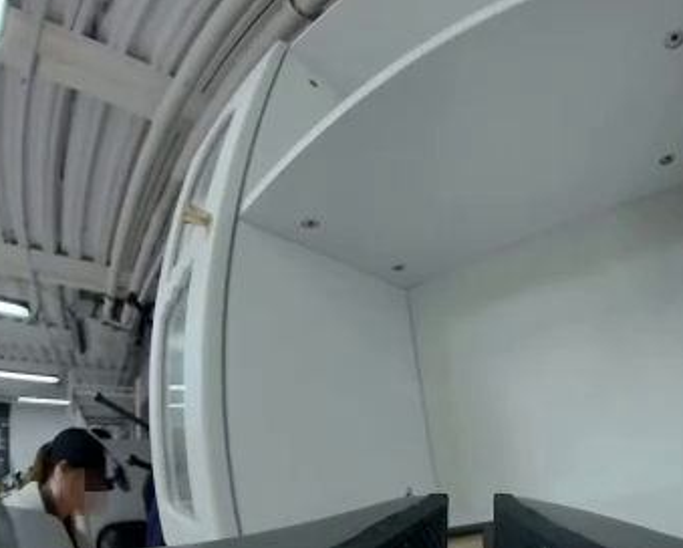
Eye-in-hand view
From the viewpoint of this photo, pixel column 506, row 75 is 6 inches away.
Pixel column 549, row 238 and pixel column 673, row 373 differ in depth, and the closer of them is pixel column 673, row 373.
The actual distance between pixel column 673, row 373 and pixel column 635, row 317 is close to 3 inches.
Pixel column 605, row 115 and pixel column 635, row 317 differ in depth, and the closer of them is pixel column 605, row 115.
